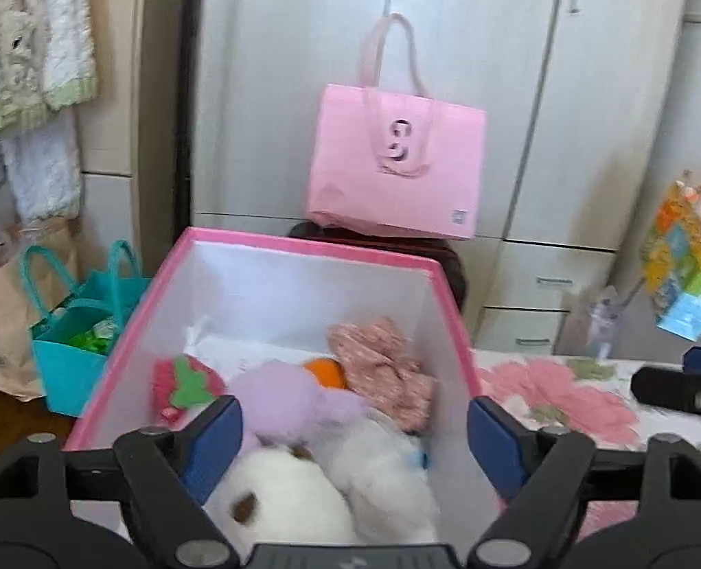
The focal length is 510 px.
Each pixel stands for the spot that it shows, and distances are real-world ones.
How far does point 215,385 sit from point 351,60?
0.773m

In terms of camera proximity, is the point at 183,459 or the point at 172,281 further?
the point at 172,281

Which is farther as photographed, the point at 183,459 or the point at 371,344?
the point at 371,344

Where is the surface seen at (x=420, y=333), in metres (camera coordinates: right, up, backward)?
(0.057, -0.040, -0.415)

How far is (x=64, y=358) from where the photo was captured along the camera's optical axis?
82.3 centimetres

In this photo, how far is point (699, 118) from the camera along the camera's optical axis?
906 mm

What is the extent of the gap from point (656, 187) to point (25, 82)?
1.384 metres

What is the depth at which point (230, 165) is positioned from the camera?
3.311ft

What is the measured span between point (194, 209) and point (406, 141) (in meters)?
0.466

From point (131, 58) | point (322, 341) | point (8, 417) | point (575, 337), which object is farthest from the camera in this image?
point (575, 337)

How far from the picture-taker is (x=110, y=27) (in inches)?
36.23

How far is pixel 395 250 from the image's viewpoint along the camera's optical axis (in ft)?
3.156

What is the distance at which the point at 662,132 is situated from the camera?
105.0cm

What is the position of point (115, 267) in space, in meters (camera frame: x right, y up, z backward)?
(-0.432, 0.032, -0.872)

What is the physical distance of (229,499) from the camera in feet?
0.779

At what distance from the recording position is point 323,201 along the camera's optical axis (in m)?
0.912

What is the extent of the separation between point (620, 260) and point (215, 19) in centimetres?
110.7

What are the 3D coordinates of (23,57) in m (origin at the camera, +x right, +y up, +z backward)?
(-0.603, 0.420, -0.735)

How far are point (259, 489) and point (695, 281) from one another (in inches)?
33.31

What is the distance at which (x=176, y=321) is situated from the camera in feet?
1.231

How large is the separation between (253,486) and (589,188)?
3.661 feet

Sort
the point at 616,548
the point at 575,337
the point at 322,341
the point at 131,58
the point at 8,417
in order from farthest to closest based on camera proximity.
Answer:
1. the point at 575,337
2. the point at 8,417
3. the point at 131,58
4. the point at 322,341
5. the point at 616,548
